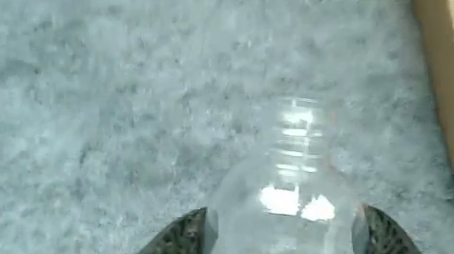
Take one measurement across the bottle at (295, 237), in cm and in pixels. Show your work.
True size ≈ 4.3 cm
Endpoints: (204, 229), (366, 244)
Apparent size = √((366 − 204)² + (244 − 229)²) = 163 px
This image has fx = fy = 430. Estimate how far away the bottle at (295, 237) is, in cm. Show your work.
Depth = focal length × true size ÷ apparent size = 430 × 4.3 ÷ 163 = 11.3 cm
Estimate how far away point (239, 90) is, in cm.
22.8
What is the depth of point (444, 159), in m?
0.227
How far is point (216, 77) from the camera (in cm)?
22.8
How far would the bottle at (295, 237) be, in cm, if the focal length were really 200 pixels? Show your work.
Depth = focal length × true size ÷ apparent size = 200 × 4.3 ÷ 163 = 5.3 cm
